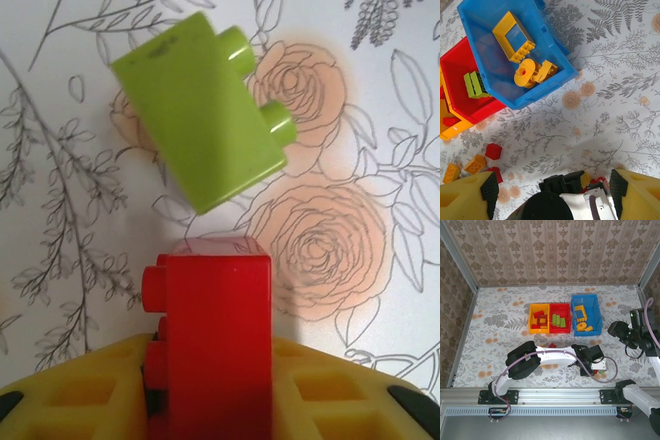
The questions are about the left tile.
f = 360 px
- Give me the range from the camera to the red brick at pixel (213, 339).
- approx. 6.5 centimetres
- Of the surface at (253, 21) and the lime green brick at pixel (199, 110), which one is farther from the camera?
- the surface at (253, 21)
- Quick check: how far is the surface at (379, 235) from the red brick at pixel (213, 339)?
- approx. 5.8 centimetres
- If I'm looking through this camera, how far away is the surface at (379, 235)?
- approx. 9.8 centimetres
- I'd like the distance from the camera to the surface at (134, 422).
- approx. 6.0 centimetres
